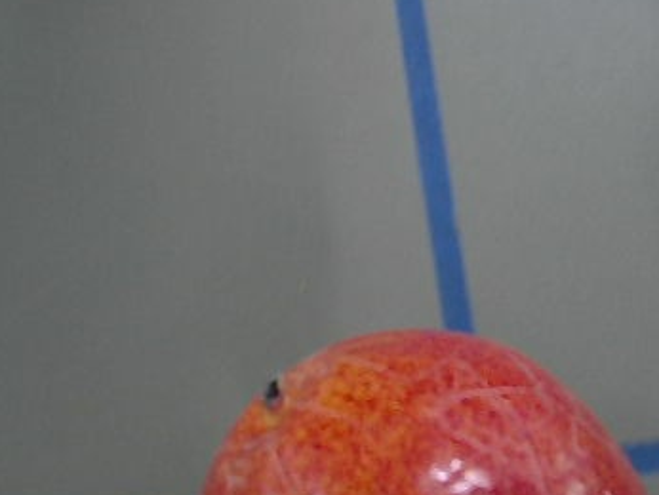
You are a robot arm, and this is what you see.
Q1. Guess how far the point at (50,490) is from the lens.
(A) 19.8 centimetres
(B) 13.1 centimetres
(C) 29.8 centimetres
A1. C

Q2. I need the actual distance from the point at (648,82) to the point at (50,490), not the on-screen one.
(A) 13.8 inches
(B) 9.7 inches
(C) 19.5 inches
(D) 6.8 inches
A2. B

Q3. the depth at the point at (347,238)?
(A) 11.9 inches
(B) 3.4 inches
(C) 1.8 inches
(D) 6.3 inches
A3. A

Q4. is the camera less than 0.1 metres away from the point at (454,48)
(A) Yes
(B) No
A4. B

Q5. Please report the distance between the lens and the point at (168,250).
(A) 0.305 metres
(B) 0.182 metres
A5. A

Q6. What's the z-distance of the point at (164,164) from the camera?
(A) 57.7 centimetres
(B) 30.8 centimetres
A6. B

